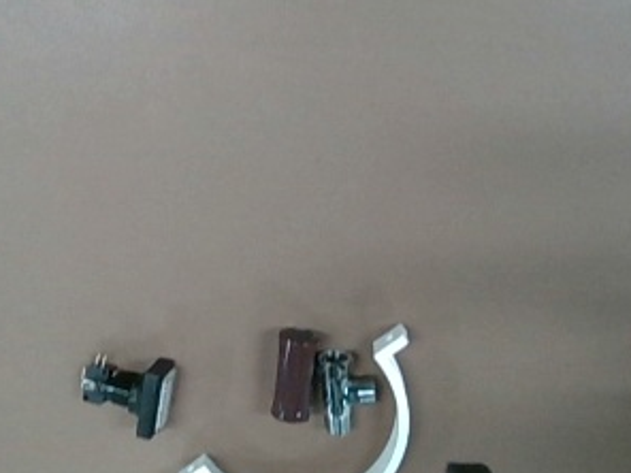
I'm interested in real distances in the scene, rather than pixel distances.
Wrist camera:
> How distant is pixel 350,24 from pixel 410,207?
Roughly 0.133m.
> How distant is pixel 50,124 from pixel 576,124?
Roughly 0.362m.
> How distant is pixel 131,465 from pixel 346,295?
Roughly 0.209m.
> Find the depth of pixel 576,124.
Roughly 0.573m.
> Tell me the distance from the camera to pixel 350,24.
Roughly 0.553m.
> How far from the camera would you say pixel 346,295 is?
Roughly 0.596m.
> Estimate how far from the lens pixel 561,13 is.
Roughly 0.555m.
> i need the depth for pixel 131,465
Roughly 0.622m.
